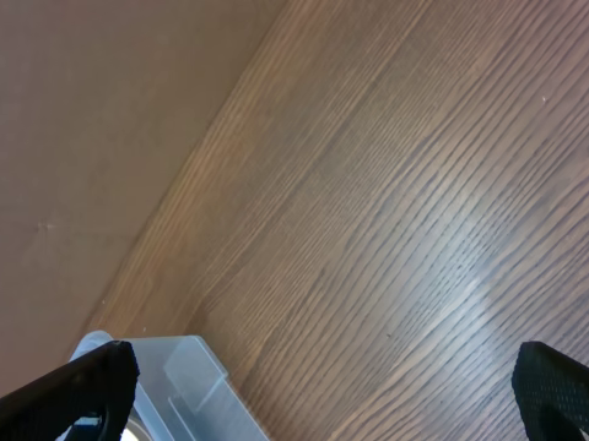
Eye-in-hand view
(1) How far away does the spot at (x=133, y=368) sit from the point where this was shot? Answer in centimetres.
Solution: 9.9cm
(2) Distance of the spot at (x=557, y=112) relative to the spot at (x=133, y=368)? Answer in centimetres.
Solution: 36.6cm
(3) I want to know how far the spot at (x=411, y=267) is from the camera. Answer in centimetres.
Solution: 37.5cm
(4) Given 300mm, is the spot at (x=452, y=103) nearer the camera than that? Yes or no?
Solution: no
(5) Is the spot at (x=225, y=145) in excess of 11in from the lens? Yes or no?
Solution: yes
